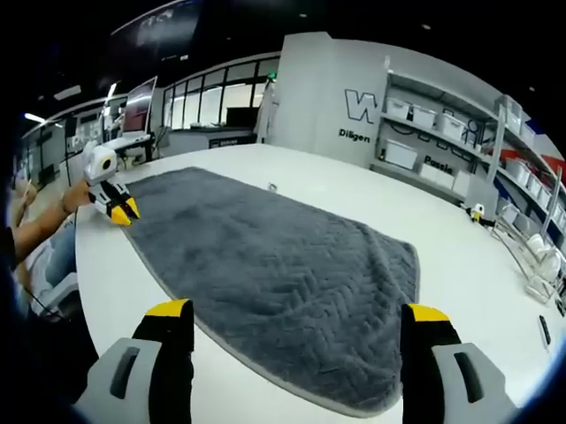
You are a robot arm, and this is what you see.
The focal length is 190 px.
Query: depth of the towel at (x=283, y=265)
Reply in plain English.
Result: I'd say 24.4 cm.
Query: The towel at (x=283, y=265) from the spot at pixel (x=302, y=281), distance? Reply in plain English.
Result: Straight line: 3.6 cm.
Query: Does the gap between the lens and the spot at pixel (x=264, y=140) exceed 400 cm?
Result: no
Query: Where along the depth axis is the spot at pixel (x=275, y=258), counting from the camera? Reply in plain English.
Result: It's about 25.4 cm away.
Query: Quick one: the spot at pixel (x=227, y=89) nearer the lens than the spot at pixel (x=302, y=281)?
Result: no
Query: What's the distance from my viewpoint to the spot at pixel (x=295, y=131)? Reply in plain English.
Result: Maybe 268.9 cm.
